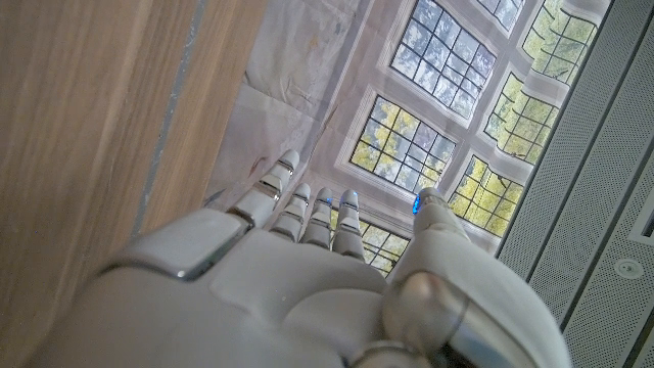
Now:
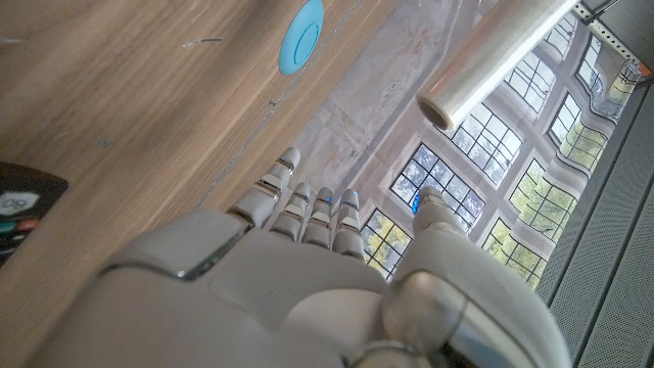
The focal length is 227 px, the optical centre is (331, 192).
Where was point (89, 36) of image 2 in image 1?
out of view
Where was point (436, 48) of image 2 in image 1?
out of view
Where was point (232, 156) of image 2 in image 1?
[182, 45]
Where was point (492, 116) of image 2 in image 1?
out of view
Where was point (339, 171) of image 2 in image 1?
[326, 58]
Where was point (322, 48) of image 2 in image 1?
out of view
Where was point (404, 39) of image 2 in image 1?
out of view
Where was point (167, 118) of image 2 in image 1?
out of view
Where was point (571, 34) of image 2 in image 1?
out of view
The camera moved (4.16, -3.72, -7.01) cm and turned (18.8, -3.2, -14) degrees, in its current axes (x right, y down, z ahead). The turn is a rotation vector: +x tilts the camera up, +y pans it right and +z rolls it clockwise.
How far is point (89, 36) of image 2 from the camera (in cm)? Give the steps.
In image 1: out of view, so can't triangulate
Estimated depth ~ 11.6 cm
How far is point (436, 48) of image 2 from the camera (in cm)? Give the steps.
In image 1: out of view, so can't triangulate
Estimated depth ~ 74.0 cm
